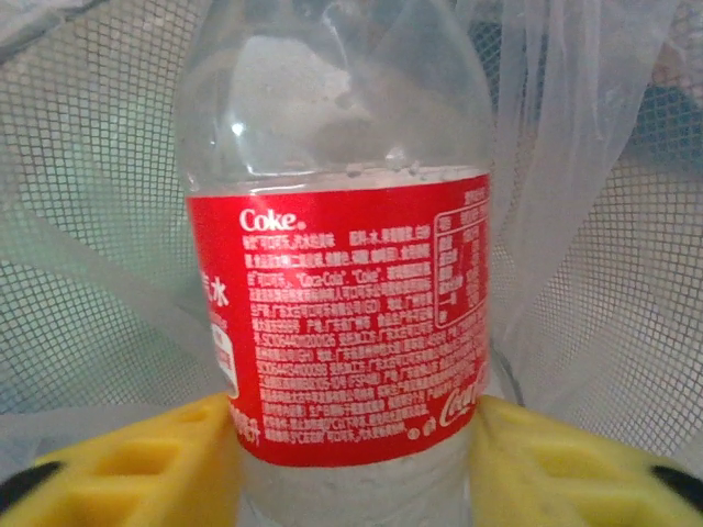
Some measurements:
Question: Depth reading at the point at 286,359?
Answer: 2.9 inches

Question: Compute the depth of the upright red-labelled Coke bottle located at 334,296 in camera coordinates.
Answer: 2.8 inches

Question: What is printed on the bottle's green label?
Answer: The label is red, not green; it has Coke branding and white text.

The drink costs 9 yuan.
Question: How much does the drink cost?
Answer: The drink costs 9 yuan.

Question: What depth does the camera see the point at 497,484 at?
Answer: 2.8 inches

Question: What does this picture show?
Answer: A clear plastic Coke bottle with a red label sits between two yellow gripper fingers, with white mesh behind it.

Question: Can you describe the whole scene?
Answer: A clear plastic bottle with a red Coke label covered in white text stands in the middle of the view. Yellow gripper fingers reach in from the lower left and lower right. Pale mesh and sheer, whitish material fill the background.

